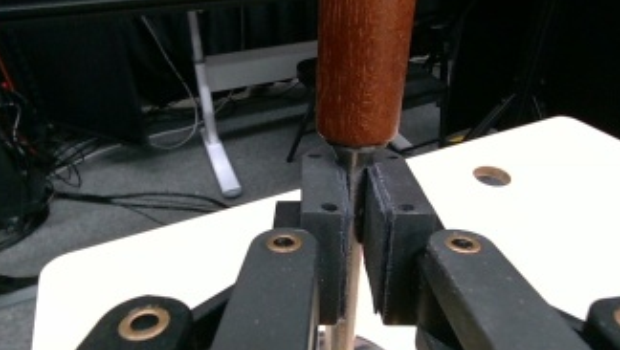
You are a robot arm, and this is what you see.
brown wooden handle in view ... true
